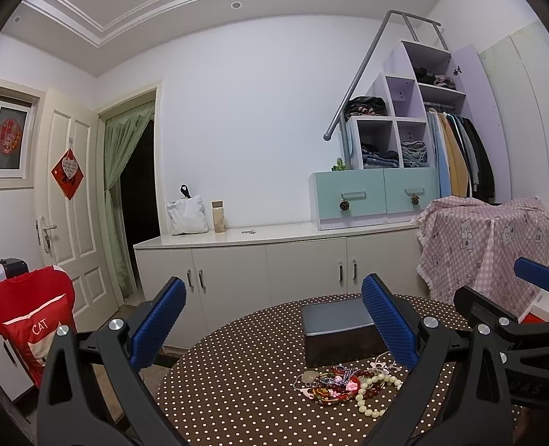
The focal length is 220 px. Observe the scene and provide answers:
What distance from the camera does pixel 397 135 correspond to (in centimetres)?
99.7

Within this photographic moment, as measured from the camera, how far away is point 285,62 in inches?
51.82

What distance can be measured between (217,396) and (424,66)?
6.607ft

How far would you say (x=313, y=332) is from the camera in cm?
27.6

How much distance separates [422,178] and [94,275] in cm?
252.8

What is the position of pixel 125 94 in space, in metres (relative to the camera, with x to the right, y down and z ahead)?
(-1.379, -1.168, 1.446)

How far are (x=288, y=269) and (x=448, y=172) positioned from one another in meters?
1.006

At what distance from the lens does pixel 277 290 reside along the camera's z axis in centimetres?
102.5

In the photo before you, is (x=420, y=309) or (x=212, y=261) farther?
(x=212, y=261)

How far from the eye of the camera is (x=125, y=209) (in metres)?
2.019

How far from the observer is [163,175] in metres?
1.480

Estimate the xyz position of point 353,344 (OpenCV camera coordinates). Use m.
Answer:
(0.114, 0.177, 0.271)

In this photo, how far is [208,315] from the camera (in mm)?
1073

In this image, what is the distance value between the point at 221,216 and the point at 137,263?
1.955 ft

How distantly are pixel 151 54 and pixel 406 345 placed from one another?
241.6 cm

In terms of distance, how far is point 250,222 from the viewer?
1.455 m

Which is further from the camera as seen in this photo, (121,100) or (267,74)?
(121,100)

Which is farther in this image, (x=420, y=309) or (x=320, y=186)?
(x=320, y=186)

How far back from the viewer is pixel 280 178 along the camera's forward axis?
1.407 m

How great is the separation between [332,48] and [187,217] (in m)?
1.654

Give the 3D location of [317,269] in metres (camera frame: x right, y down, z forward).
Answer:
(0.198, 0.215, 1.000)

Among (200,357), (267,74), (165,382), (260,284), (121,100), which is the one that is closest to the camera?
(165,382)

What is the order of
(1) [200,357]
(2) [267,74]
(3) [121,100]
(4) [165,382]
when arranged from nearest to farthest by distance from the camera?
(4) [165,382] < (1) [200,357] < (2) [267,74] < (3) [121,100]
